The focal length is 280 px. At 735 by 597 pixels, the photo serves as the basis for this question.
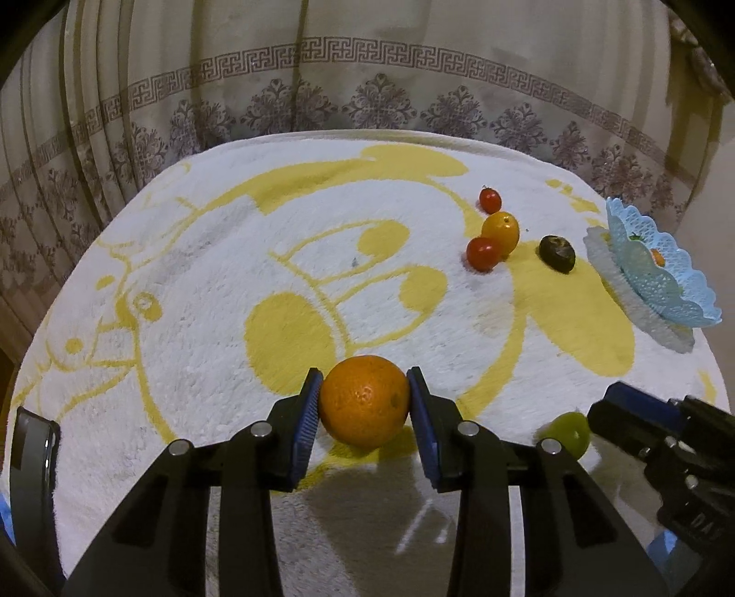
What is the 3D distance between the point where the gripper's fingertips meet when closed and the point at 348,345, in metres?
0.037

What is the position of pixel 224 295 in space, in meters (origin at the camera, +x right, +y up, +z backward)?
(-0.098, 0.005, -0.181)

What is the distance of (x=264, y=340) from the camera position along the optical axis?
0.161 metres

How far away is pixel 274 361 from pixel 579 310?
0.240 m

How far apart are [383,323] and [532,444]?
0.119 m

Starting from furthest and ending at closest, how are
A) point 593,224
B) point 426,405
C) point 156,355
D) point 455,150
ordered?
1. point 455,150
2. point 593,224
3. point 156,355
4. point 426,405

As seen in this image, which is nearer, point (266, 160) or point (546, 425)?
point (546, 425)

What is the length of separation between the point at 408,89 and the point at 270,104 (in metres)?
0.258

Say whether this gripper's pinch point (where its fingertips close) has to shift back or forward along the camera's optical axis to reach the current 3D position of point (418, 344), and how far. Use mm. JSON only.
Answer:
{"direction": "forward", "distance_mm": 38}

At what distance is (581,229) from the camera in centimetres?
27.2

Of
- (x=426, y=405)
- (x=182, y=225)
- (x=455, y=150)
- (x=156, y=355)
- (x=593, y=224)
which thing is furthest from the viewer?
(x=455, y=150)

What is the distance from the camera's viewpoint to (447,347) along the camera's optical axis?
0.549ft

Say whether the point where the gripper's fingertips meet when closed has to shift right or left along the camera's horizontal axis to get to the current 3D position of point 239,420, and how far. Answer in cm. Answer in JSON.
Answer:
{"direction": "left", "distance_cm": 6.5}

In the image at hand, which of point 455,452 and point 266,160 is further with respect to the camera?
point 266,160

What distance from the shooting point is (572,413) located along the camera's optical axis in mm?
112

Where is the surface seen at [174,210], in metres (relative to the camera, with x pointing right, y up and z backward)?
(-0.210, 0.103, -0.250)

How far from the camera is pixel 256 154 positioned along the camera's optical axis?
1.116ft

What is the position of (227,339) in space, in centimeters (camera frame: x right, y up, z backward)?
(-8.5, -2.3, -15.9)

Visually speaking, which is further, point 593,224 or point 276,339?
point 593,224

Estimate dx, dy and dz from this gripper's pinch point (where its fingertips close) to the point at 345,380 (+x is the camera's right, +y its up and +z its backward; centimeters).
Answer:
(-0.7, 0.6, 2.9)

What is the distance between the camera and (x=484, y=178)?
13.35 inches

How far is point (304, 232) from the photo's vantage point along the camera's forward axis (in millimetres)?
232

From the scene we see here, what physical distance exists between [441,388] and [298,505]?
98mm

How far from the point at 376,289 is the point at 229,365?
0.357 ft

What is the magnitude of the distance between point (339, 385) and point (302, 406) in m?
0.016

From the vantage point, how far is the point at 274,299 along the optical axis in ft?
0.599

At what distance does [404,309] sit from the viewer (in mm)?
186
